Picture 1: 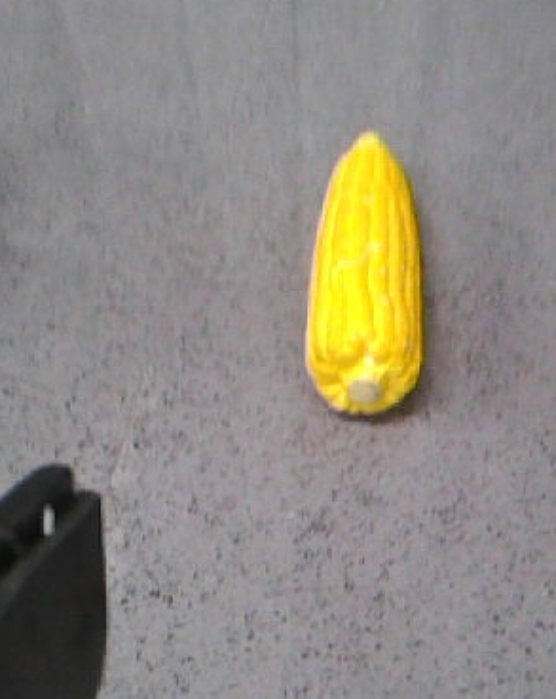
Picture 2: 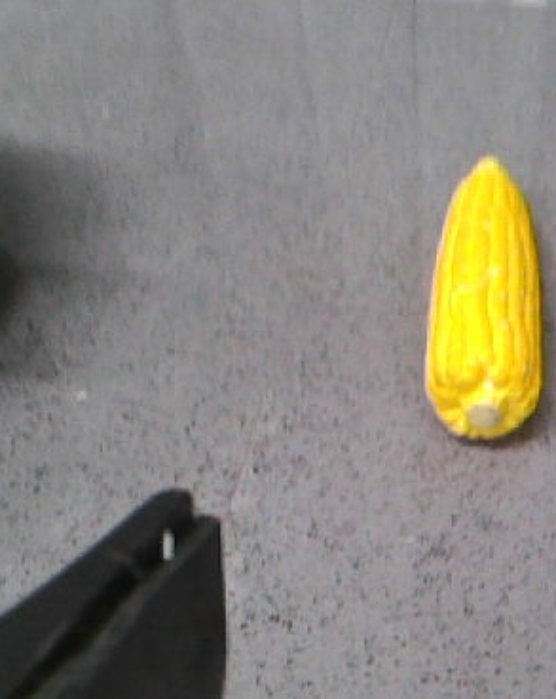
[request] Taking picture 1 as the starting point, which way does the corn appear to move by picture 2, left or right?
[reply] right
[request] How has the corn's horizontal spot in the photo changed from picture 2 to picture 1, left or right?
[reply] left
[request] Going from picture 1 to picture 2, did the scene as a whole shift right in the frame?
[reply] yes
